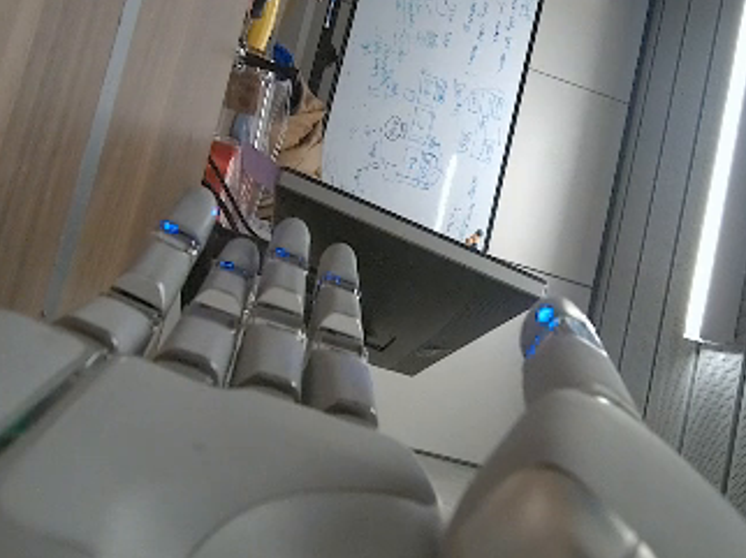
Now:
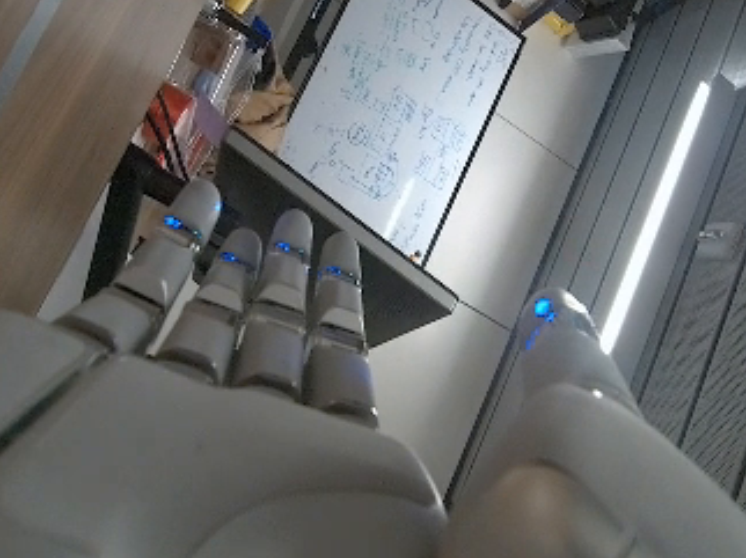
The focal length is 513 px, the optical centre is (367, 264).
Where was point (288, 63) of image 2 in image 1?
[312, 77]
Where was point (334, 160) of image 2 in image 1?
[377, 162]
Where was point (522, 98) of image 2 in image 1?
[555, 45]
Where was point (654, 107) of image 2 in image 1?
[702, 15]
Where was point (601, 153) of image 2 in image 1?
[651, 80]
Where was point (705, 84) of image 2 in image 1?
out of view
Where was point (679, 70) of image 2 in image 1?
out of view
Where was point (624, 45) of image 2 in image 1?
out of view
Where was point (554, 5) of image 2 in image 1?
out of view
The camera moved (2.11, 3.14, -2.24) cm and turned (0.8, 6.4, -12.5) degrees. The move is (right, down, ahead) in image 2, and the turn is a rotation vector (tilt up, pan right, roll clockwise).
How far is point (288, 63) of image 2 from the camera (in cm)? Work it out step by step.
In image 1: (312, 77)
Lens distortion: small, but non-square pixels can throw off triangulation
Estimated depth ≈ 210.0 cm
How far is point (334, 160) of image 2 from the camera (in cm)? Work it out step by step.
In image 1: (377, 162)
Lens distortion: small, but non-square pixels can throw off triangulation
Estimated depth ≈ 213.2 cm
